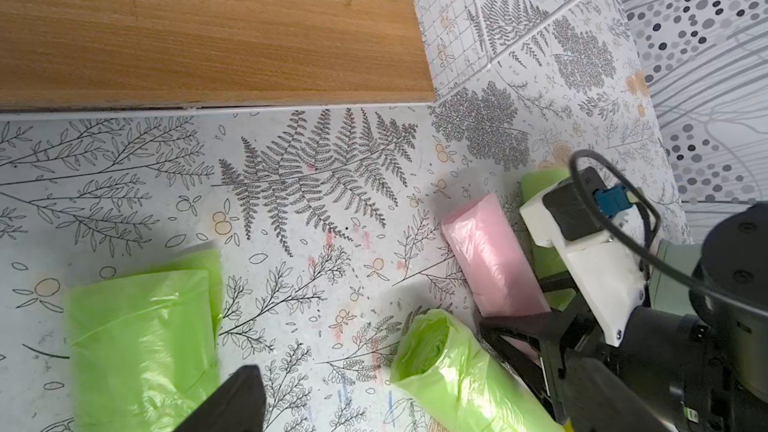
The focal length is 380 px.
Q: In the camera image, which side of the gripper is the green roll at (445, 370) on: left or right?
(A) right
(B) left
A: (A)
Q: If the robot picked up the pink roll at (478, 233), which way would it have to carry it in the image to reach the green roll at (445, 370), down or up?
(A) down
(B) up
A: (A)
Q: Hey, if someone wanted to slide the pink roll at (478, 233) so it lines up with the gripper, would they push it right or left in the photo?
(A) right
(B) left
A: (B)
